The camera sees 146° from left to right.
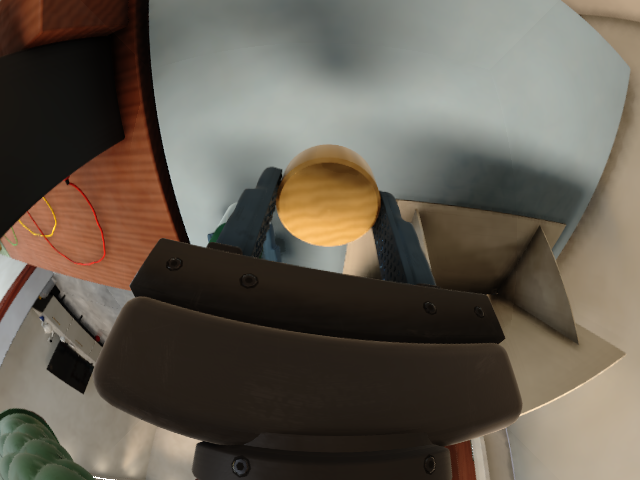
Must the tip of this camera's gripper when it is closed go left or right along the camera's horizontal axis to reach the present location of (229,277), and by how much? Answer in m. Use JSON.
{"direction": "left", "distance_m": 0.027}

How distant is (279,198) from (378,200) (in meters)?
0.053

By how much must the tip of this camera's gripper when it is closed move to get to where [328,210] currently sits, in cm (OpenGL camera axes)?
(0.0, -1.2, 1.3)

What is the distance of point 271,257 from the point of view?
29.2 centimetres

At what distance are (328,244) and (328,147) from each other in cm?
5.7

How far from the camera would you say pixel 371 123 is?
248 mm

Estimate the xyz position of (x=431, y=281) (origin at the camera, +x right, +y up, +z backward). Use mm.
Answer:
(45, -17, -94)

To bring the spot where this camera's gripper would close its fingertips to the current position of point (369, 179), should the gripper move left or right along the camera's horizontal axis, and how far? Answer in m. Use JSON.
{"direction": "right", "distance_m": 0.020}

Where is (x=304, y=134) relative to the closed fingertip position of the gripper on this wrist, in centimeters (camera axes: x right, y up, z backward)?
(-2.2, 8.7, -10.9)

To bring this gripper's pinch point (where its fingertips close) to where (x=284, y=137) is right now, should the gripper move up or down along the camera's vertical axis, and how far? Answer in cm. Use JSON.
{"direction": "up", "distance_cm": 8.5}

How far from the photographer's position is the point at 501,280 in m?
0.403

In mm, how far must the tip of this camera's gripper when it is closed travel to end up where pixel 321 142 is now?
140

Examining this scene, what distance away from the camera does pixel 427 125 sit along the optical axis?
0.244 metres

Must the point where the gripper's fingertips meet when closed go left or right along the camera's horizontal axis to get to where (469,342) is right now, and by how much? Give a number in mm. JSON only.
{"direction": "right", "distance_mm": 39}

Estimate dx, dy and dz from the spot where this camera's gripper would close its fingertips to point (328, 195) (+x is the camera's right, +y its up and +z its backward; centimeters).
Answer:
(-0.1, -0.5, 1.9)

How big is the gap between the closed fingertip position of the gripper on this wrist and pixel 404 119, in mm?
164

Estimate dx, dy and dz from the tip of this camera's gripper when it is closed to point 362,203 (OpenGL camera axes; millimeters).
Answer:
(18, -9, 17)

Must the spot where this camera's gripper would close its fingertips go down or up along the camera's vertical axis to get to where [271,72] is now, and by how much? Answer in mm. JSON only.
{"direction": "up", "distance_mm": 143}

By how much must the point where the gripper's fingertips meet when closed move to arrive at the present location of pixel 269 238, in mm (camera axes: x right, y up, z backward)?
(-64, -27, -140)
